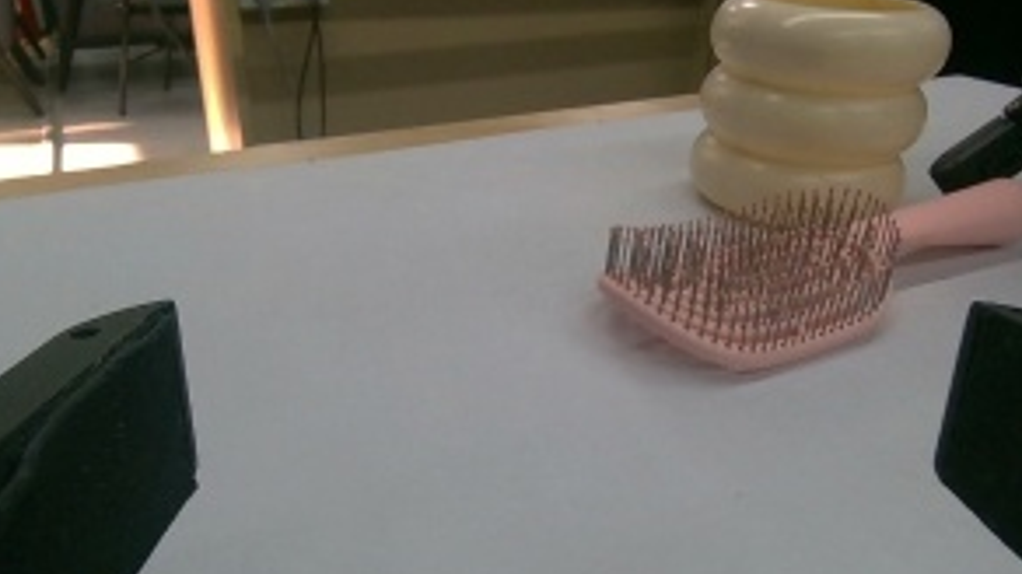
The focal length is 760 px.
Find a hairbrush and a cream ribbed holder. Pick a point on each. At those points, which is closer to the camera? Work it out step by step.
Hairbrush: pixel (754, 285), depth ≈ 27.0 cm
Cream ribbed holder: pixel (831, 54), depth ≈ 31.7 cm
Depths: 27.0 < 31.7
Closer: hairbrush
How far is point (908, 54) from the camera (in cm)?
31.6
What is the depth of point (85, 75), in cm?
345.0
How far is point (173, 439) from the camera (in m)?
0.09
